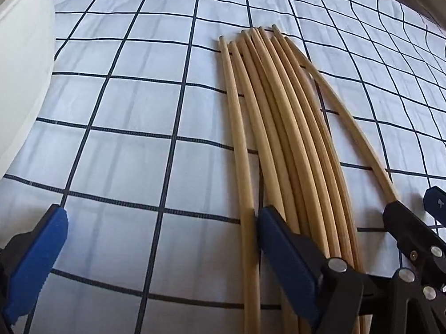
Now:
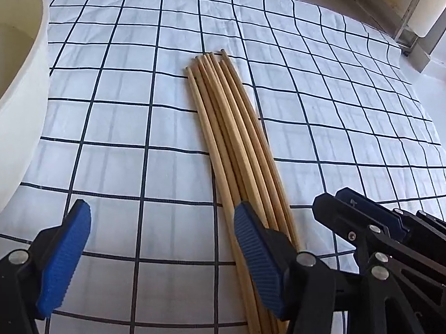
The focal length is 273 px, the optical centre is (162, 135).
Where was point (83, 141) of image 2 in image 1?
[92, 125]
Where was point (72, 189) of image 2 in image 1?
[69, 189]
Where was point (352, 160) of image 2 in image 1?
[423, 170]
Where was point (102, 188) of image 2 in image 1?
[108, 190]
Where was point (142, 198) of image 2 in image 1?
[161, 209]
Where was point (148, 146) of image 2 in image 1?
[176, 137]
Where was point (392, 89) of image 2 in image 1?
out of view
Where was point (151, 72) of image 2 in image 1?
[186, 44]
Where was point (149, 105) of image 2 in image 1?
[181, 83]
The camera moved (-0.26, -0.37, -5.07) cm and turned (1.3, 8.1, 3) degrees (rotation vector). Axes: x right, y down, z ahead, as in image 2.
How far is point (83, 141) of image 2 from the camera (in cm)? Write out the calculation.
Match in image 1: (92, 125)
Lens distortion: small
With the camera's turn undone = (92, 125) rotated by (-1.3, -8.1, -3) degrees = (49, 136)
Parallax in x = 49 - 83 = -34 px
Pixels from centre = 49 - 162 = -113 px
Depth = (focal length * move right - pixels from centre * move ahead) / parallax = (273 * (-0.26) - (-113) * (-5.07)) / (-34) = (-70.98 - 572.91) / (-34) = -643.89 / (-34) = 18.9 cm
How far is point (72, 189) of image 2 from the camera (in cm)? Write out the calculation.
Match in image 1: (69, 189)
Lens distortion: too large to triangulate
Estimated depth ~ 16.9 cm
